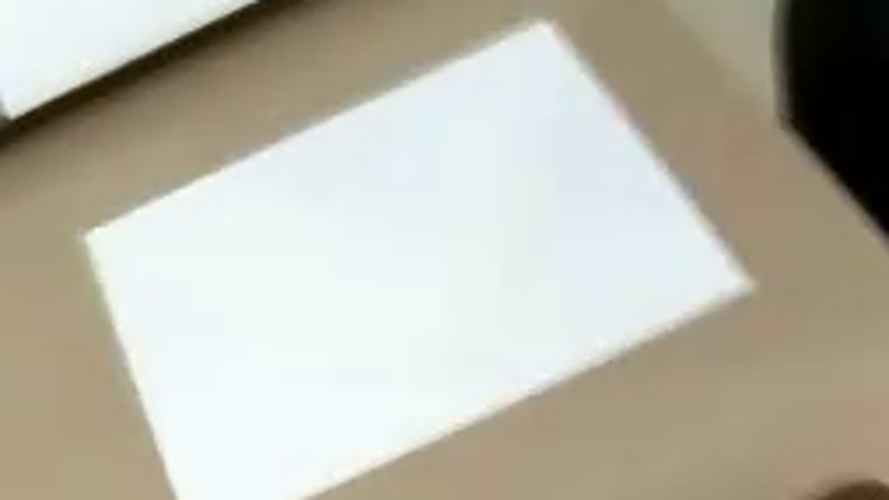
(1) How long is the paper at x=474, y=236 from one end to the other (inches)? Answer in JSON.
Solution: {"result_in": 11.7}
